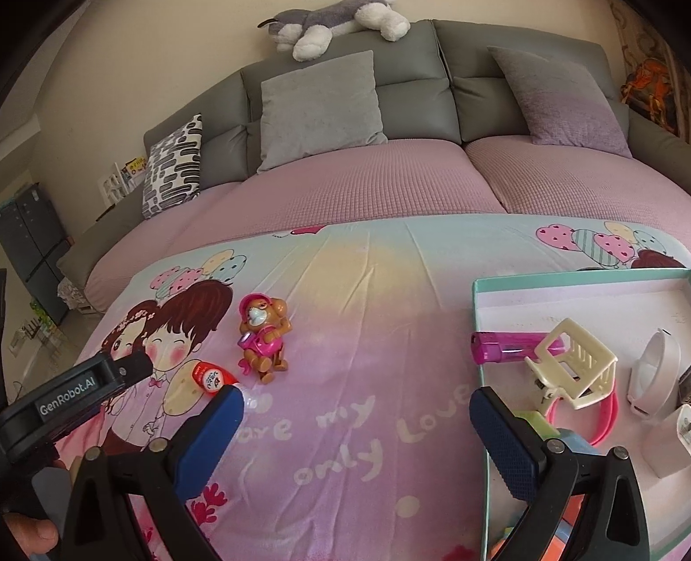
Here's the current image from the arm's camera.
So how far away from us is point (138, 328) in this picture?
around 31.2 centimetres
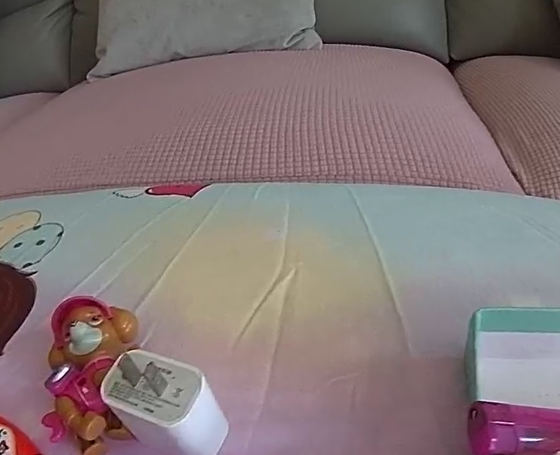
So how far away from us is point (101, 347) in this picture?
around 20.7 centimetres
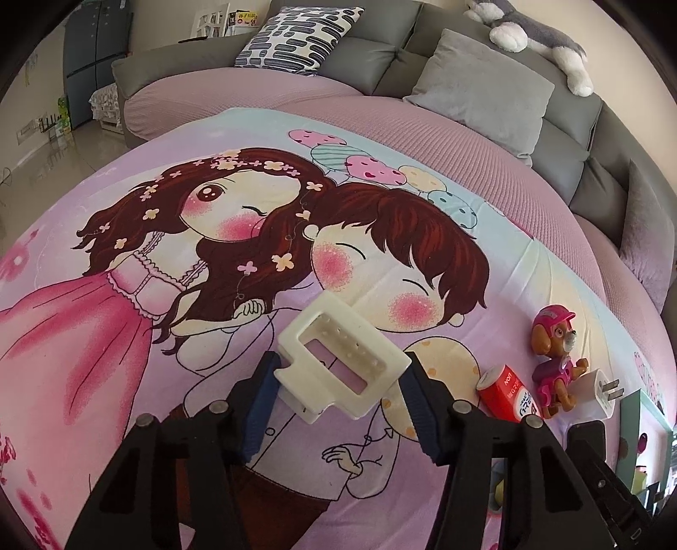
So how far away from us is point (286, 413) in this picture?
around 10.8 centimetres
